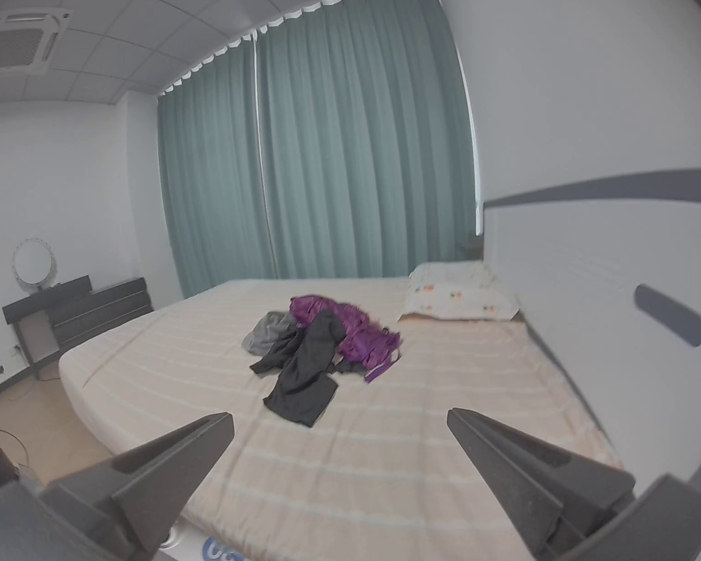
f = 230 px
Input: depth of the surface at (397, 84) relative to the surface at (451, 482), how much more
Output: by 1.193 m
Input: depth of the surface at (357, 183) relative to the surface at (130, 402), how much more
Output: by 1.293 m
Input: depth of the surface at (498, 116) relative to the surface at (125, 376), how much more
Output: by 0.303 m
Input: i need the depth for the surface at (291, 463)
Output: Roughly 0.325 m from the viewpoint.
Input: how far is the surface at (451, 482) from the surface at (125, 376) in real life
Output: Close to 0.974 m.
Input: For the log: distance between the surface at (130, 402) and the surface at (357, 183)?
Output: ~1.805 m
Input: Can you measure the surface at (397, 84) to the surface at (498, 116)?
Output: 0.974 m or so.
